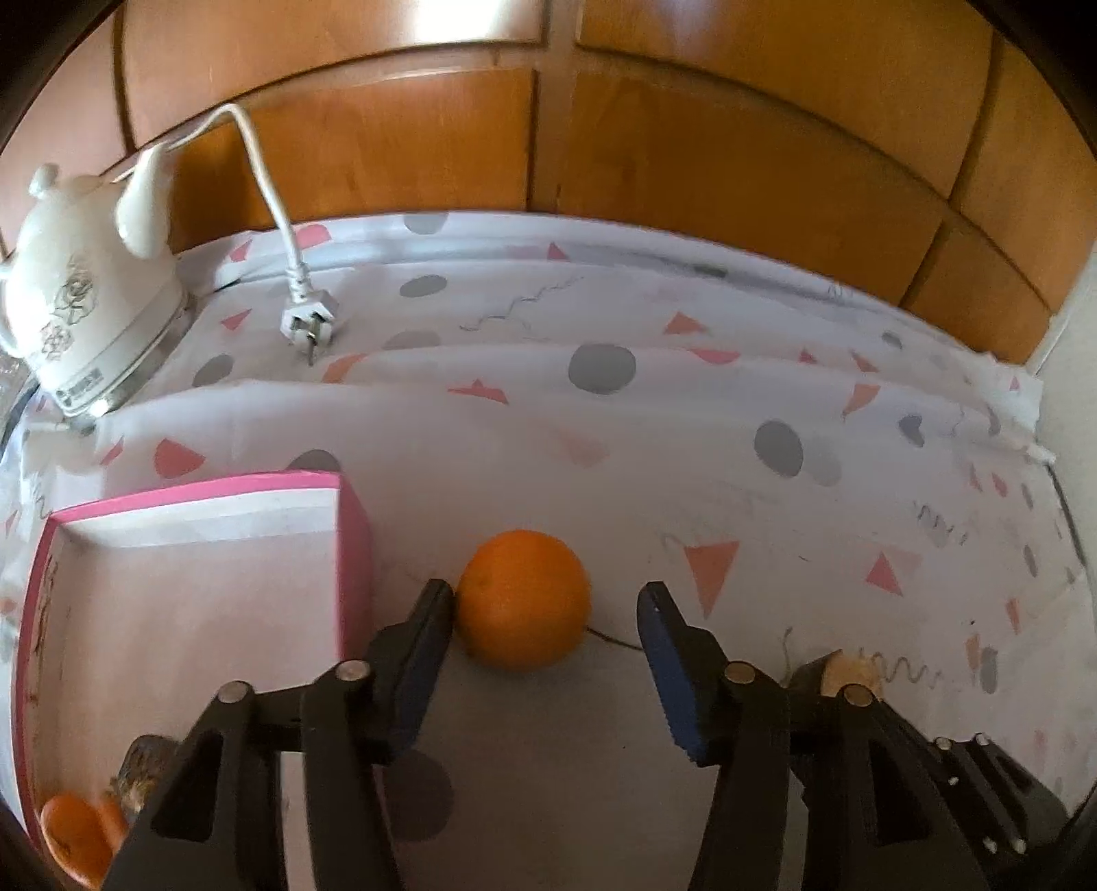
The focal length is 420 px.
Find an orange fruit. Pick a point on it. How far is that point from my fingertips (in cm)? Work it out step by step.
Where the fingertips would meet: pixel (543, 587), depth: about 13.1 cm
Orange fruit: pixel (523, 592), depth: about 10.4 cm
Ahead = object depth - fingertip depth = 10.4 - 13.1 = -2.7 cm
Right of the fingertips: about -0.5 cm
Down from the fingertips: about -0.6 cm
Total distance = sqrt(ahead^2 + right^2 + down^2) = sqrt((-2.7)^2 + (-0.5)^2 + (-0.6)^2) = 2.8 cm
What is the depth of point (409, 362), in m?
0.176
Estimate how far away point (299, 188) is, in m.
0.230
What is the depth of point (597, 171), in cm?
24.4
